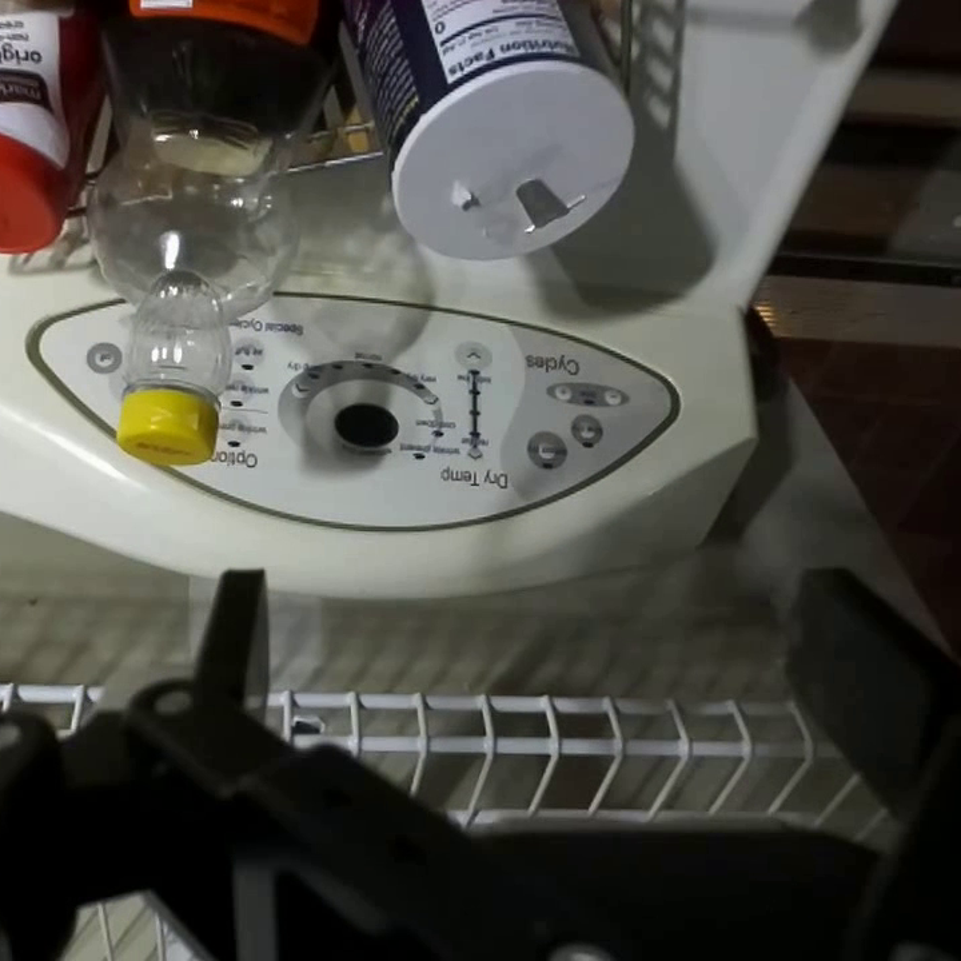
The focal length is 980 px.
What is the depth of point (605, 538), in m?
0.565
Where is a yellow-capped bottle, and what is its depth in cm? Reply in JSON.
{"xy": [168, 425], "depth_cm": 34.2}
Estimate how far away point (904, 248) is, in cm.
160.2
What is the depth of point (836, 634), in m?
0.145
